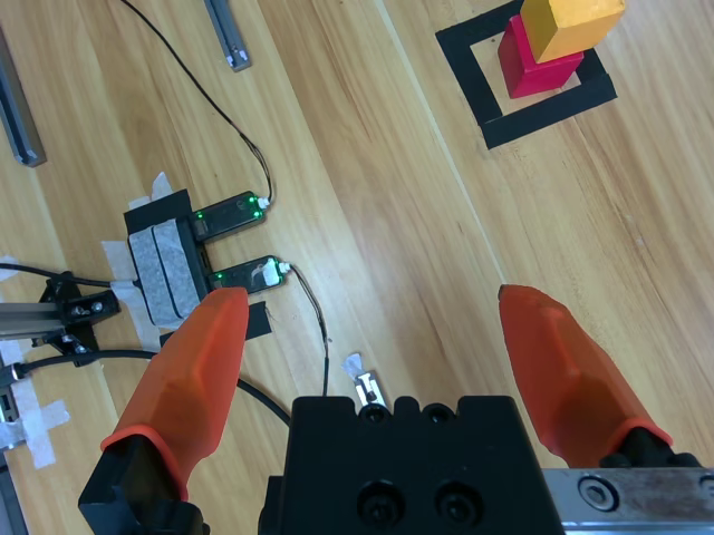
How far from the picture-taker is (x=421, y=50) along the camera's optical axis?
1.106ft

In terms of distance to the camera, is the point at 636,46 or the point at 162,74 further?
the point at 162,74

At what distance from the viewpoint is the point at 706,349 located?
0.31m

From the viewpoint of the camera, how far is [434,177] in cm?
33.0

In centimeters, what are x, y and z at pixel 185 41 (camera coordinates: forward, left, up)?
(35.4, 14.0, 19.2)

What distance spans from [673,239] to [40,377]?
49.6 cm

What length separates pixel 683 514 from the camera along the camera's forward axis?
0.229 ft

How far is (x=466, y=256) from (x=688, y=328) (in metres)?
0.16

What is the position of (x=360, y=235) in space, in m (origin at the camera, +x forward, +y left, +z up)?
(0.333, -0.003, 0.031)

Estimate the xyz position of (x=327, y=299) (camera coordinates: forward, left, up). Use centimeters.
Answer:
(33.2, 2.2, -1.7)

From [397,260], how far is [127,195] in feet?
0.73

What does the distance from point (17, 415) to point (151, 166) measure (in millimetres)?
226

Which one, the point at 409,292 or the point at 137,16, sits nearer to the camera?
the point at 409,292

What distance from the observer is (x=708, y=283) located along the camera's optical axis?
30.9 cm

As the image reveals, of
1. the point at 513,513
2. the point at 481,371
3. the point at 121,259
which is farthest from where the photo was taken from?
the point at 121,259

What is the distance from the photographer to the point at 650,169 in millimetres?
317

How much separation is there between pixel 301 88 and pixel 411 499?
0.34 m

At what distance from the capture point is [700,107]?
316 mm

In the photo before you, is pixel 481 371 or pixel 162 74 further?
pixel 162 74

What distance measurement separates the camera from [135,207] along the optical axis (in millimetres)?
350

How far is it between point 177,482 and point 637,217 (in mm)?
342

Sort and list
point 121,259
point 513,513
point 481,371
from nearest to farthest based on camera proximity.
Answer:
point 513,513 < point 481,371 < point 121,259

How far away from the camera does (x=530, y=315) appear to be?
4.85 inches
